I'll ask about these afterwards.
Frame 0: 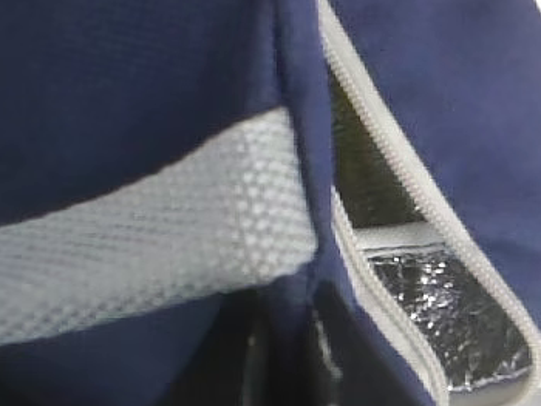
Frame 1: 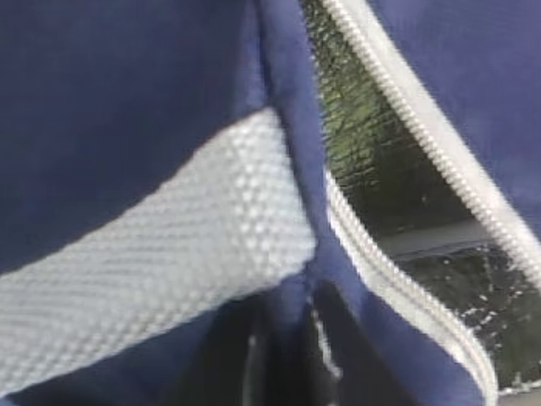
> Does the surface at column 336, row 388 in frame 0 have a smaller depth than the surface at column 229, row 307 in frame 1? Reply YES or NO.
YES.
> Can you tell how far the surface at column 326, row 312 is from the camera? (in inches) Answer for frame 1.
~4.1 inches.
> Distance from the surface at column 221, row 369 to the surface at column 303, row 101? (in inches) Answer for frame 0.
~1.4 inches.
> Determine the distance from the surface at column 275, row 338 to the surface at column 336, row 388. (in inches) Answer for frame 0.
~0.7 inches.
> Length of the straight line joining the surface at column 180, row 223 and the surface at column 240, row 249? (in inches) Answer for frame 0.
~0.4 inches.
